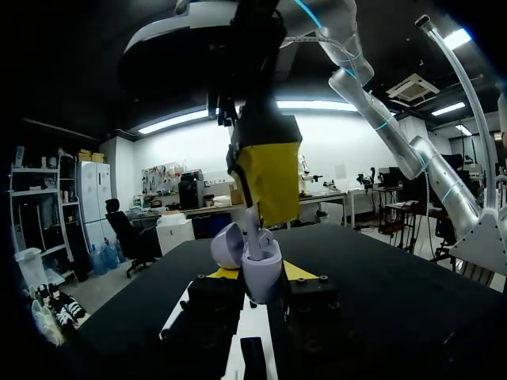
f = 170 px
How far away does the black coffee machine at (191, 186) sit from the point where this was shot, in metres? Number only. 2.562
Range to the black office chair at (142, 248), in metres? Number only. 1.791
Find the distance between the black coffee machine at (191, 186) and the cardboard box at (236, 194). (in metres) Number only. 0.806
